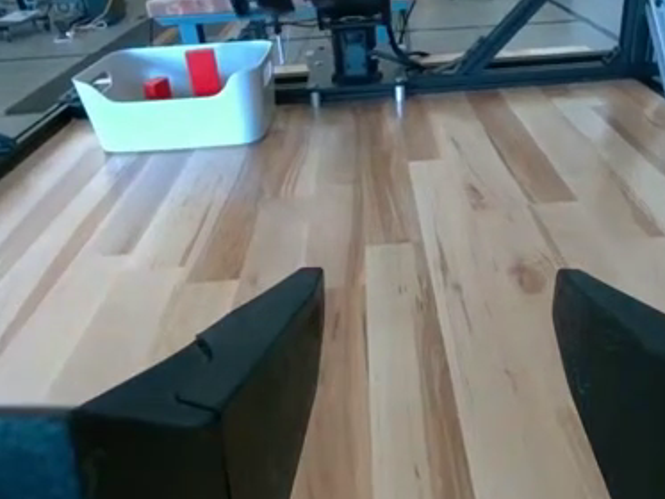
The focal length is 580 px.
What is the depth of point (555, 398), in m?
0.296
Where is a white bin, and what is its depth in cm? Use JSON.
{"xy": [184, 122], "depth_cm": 60.6}
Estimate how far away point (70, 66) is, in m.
4.056
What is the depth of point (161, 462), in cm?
4.3
